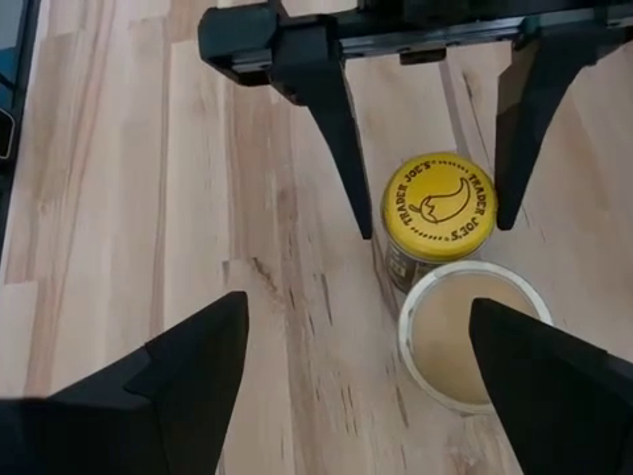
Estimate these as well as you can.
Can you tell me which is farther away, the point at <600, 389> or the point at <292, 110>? The point at <292, 110>.
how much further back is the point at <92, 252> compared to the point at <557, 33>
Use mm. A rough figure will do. Approximately 183 millimetres.
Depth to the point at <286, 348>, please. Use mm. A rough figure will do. Approximately 282 millimetres.
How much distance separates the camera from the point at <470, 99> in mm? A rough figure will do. Approximately 317 millimetres.
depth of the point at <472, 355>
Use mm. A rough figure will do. Approximately 164 millimetres.
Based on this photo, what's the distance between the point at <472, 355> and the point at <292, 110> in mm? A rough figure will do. Approximately 242 millimetres.
